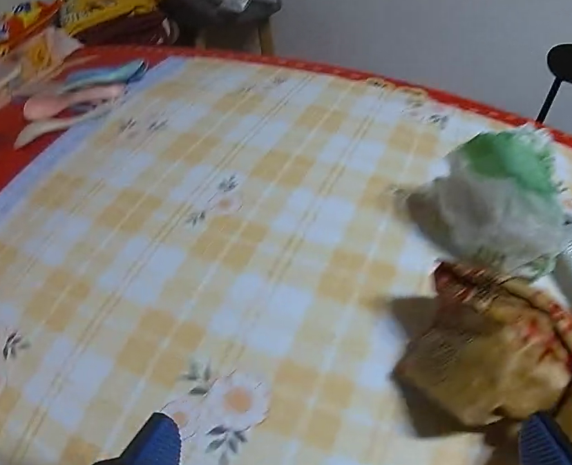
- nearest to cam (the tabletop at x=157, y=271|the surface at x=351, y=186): tabletop at x=157, y=271
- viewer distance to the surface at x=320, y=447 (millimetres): 222
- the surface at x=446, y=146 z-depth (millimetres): 443
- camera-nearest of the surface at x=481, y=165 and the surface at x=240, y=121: surface at x=481, y=165
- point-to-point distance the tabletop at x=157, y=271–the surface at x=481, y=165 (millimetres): 254
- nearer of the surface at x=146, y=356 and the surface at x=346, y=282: surface at x=146, y=356
